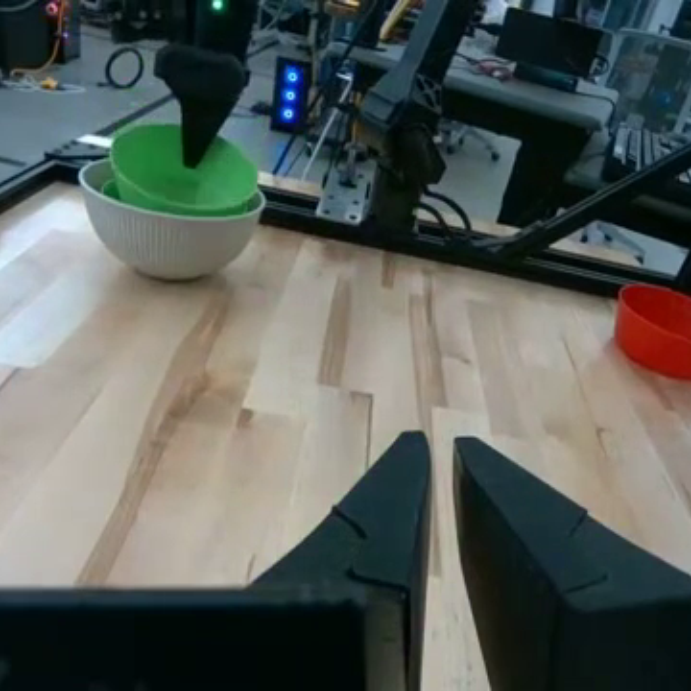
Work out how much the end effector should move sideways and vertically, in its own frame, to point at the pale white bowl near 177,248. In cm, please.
17.5 left, then 3.4 down

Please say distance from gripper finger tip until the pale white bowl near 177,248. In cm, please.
42.8

